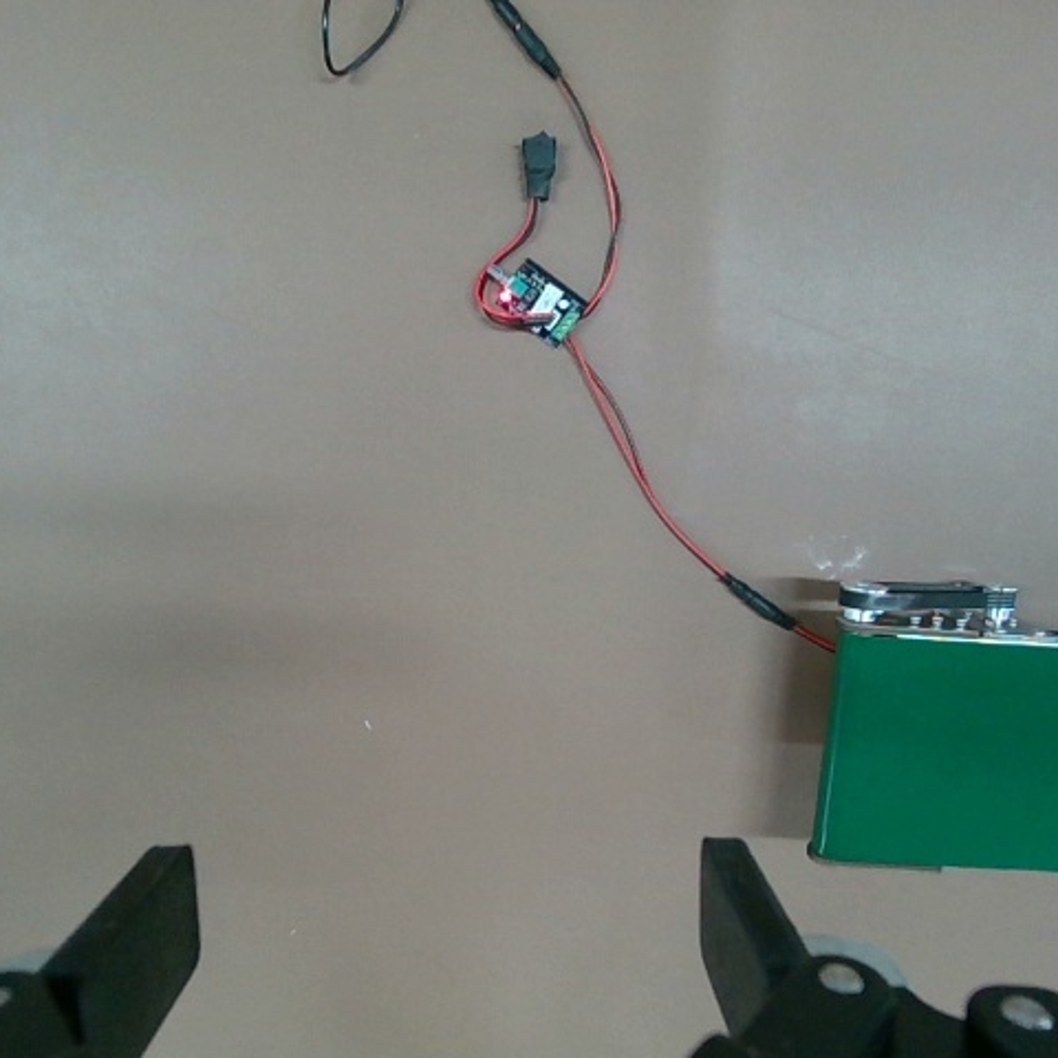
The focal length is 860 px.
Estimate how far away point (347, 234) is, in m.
0.54
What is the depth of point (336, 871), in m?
0.62
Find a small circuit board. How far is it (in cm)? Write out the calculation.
Location: (536, 296)
Edges: (510, 280), (572, 326)
Span in pixels = √((572 − 510)² + (326 − 280)²) = 77 px
True span ≈ 4.9 cm
Depth = focal length × true span / span in pixels = 860 × 4.9 / 77 = 54.7 cm
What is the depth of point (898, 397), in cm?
55.8
